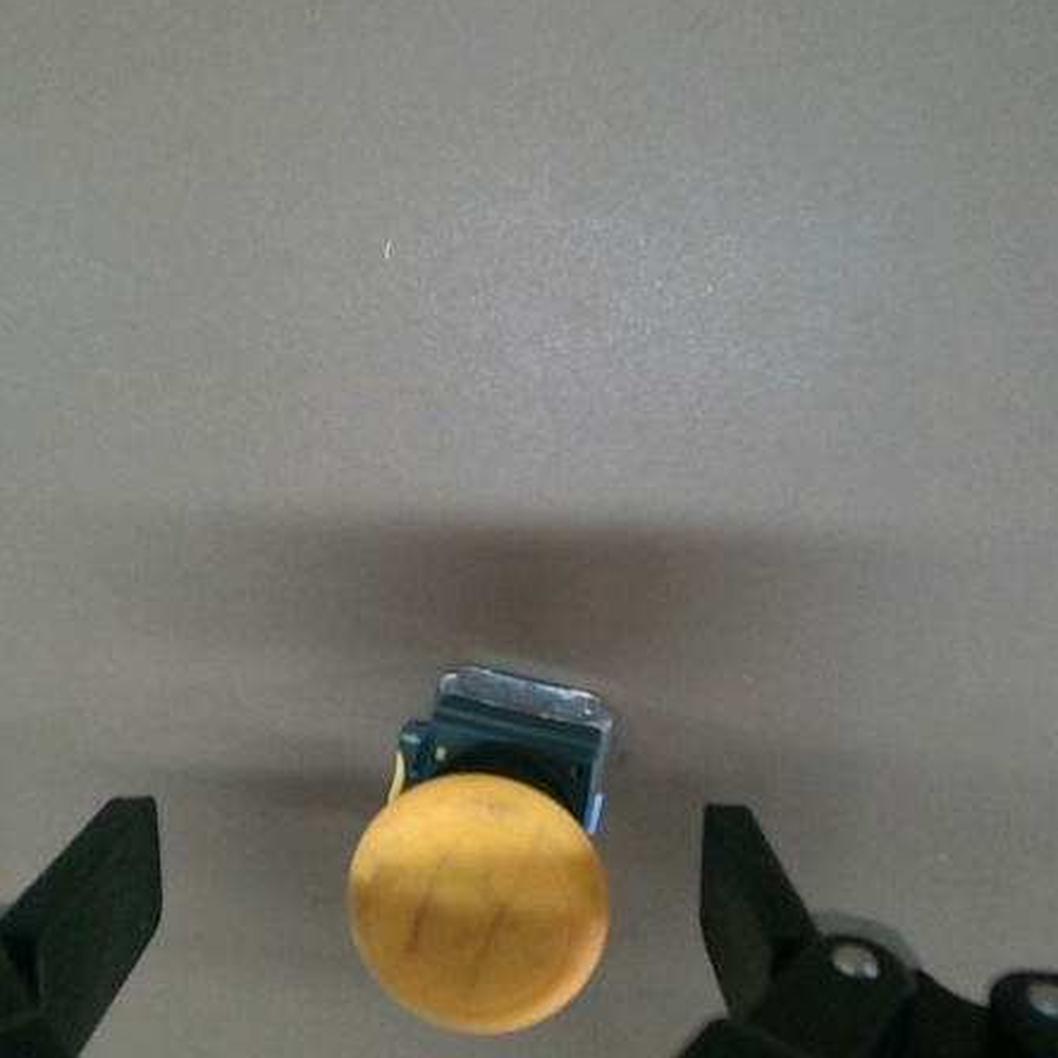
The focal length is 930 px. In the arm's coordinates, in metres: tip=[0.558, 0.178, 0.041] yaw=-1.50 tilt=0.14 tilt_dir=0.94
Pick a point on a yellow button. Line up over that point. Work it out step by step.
Yellow button: pixel (478, 908)
Going straight down, the gripper lands at: (439, 827)
Gap right in the picture ≈ 0.010 m
Gap up in the picture ≈ -0.001 m
Picture right, in the arm's axes = (cos(yaw), sin(yaw)) = (cos(-1.50), sin(-1.50)) = (0.071, -0.997)
Picture up, in the arm's axes = (-sin(yaw), cos(yaw)) = (0.997, 0.071)
Move = gap right × picture right + gap up × picture up = 0.010 × (0.071, -0.997) + (-0.001) × (0.997, 0.071) = (0.000, -0.010) m
New position = tip + move = (0.558, 0.178) + (0.000, -0.010) = (0.558, 0.168) m
Distance to move = √(0.000² + (-0.010)²) = 0.010 m
Already lined up (within 0.02 m)? 0.010 < 0.02, so yes
